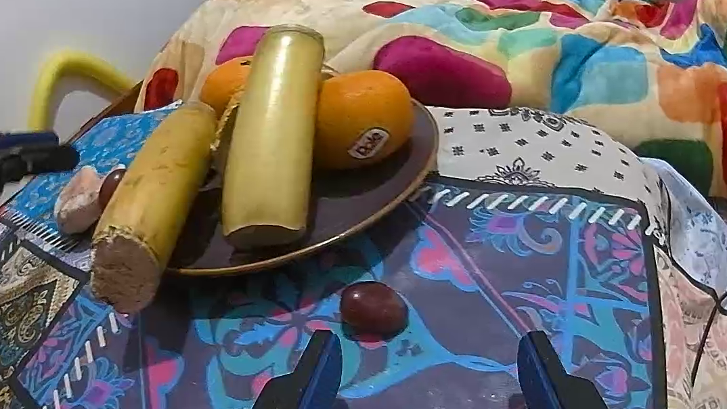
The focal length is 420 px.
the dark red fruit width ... 2.5 centimeters.
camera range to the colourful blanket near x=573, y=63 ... 44.6 centimeters.
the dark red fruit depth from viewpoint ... 15.0 centimeters.
